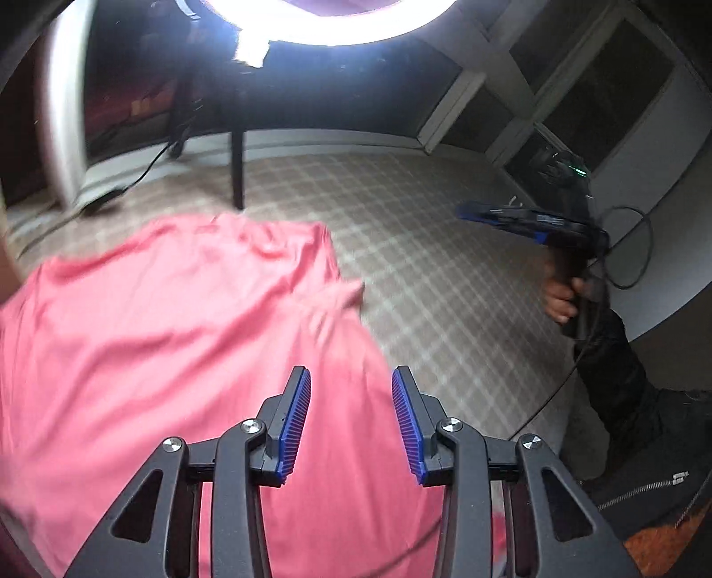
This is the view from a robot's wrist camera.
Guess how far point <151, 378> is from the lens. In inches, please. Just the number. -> 6
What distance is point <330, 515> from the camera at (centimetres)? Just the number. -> 16
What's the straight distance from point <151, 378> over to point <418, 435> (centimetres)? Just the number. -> 20
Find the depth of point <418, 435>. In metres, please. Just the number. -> 0.07
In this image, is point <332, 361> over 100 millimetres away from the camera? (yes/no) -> yes
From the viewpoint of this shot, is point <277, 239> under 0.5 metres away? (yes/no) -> yes
